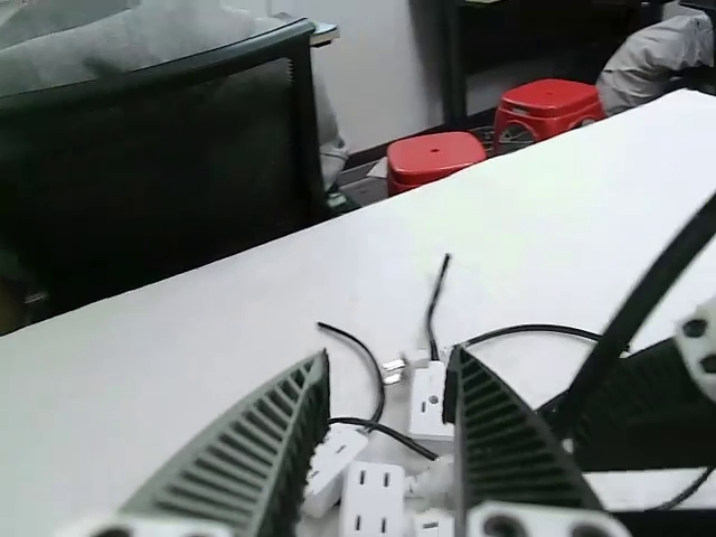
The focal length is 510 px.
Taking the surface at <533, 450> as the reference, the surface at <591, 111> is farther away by 1.432 m.
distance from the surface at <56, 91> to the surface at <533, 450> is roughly 0.536 m
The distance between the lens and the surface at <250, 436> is 0.097 m.
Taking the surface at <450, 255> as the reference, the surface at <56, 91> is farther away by 0.068 m.
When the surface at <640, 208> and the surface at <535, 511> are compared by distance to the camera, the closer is the surface at <535, 511>.
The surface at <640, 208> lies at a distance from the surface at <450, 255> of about 0.169 m.
